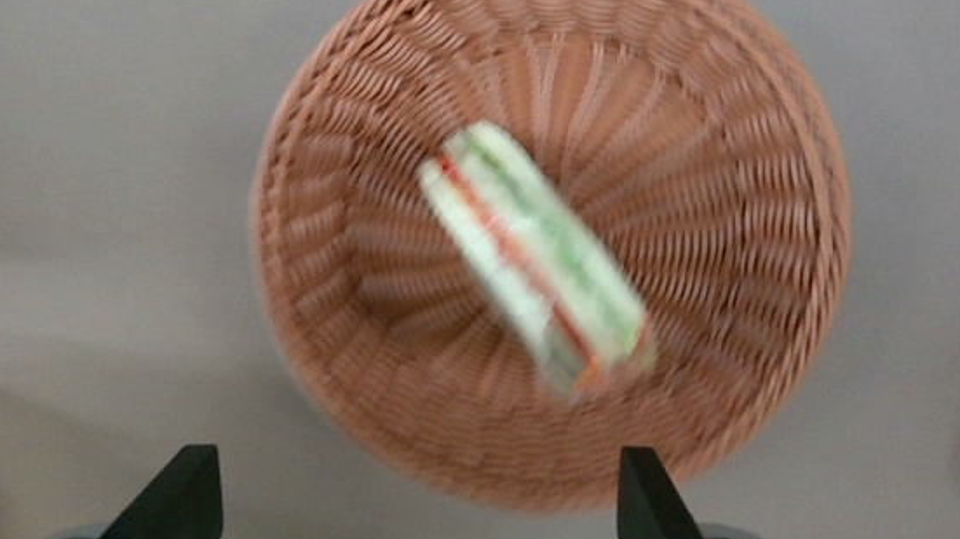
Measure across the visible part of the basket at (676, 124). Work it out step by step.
Real span: about 28.9 cm
Edge pixels: (272, 320), (828, 122)
Apparent span = sqrt((828 - 272)^2 + (320 - 122)^2) = 590 px
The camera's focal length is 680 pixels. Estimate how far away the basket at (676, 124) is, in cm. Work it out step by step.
Distance = focal length * real span / apparent span = 680 * 28.9 / 590 = 33.3 cm
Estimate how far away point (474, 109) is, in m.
0.360
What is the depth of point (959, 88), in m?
0.346
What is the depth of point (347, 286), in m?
0.388
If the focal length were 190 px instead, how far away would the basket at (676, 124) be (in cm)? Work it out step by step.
Distance = focal length * real span / apparent span = 190 * 28.9 / 590 = 9.3 cm
